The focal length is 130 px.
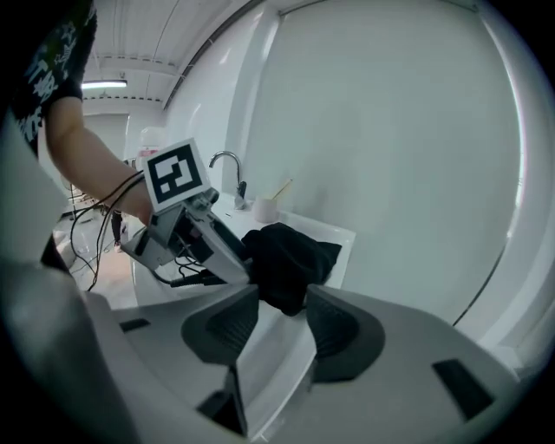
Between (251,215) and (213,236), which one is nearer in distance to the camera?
(213,236)

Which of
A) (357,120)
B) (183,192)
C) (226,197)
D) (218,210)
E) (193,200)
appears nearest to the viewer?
(183,192)

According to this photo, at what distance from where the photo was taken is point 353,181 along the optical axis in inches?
18.55

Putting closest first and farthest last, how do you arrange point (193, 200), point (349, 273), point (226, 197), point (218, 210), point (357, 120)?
1. point (193, 200)
2. point (357, 120)
3. point (349, 273)
4. point (218, 210)
5. point (226, 197)

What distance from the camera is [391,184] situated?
392mm

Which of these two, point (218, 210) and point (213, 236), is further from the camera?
point (218, 210)

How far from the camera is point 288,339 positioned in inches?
6.35

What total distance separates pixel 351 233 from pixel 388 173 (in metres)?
0.276

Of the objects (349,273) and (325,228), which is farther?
(349,273)

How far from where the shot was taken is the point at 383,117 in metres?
0.348

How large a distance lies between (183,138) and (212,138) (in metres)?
0.857

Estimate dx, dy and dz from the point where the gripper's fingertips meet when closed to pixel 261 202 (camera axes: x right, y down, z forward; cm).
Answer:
(-6.0, -11.7, 37.0)

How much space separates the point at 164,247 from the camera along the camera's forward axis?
11.9 cm

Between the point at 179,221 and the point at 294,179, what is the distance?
1.834ft

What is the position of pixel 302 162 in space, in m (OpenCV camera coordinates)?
(0.105, -0.267, 0.578)

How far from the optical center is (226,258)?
0.138 meters

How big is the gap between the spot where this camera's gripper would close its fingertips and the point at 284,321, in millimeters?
140

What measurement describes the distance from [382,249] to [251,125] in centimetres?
97.2

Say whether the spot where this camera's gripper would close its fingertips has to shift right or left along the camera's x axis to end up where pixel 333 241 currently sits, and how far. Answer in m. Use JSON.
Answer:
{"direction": "right", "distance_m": 0.185}

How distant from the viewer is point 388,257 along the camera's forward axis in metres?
0.432

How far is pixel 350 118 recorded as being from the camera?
0.420 m

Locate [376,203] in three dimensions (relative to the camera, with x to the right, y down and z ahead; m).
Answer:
(0.374, -0.063, 0.436)

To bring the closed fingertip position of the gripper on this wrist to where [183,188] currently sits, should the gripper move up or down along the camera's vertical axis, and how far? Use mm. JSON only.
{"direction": "up", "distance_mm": 83}

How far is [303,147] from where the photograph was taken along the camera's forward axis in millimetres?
559

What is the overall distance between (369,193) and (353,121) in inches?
11.99

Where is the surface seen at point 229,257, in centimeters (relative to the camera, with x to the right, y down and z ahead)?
(-5.7, 4.2, 13.9)

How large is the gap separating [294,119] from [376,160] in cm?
43.2
